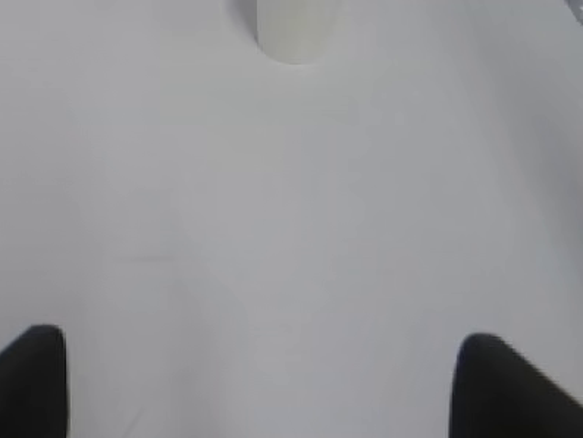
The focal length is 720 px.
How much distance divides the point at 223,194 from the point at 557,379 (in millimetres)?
207

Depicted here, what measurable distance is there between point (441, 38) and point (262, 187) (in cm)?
20.7

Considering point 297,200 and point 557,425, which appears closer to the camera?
point 557,425

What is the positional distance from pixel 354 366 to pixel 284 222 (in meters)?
0.096

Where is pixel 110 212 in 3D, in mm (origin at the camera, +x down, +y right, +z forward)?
(-4, -106, 418)

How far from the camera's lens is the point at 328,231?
428 millimetres

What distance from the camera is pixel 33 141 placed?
1.451 ft

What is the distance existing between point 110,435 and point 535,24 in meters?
0.441

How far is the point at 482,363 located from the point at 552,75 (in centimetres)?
47.5

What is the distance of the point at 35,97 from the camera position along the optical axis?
466mm

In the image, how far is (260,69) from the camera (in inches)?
19.97

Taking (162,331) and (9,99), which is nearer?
(162,331)

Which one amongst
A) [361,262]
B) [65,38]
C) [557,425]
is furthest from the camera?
[65,38]

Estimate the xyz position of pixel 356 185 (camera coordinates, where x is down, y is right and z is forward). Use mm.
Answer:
(-21, 40, 452)

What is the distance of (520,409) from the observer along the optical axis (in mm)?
97

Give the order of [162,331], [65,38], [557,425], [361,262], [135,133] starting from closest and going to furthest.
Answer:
1. [557,425]
2. [162,331]
3. [361,262]
4. [135,133]
5. [65,38]

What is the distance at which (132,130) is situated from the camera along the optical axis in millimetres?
459

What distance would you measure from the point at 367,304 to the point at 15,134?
241mm

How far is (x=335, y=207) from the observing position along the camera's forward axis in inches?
17.30

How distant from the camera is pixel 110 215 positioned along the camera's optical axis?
416mm

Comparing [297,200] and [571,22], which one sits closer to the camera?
[297,200]

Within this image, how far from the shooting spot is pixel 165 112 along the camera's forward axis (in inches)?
18.54

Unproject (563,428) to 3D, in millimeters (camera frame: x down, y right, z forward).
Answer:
(25, 33, 92)
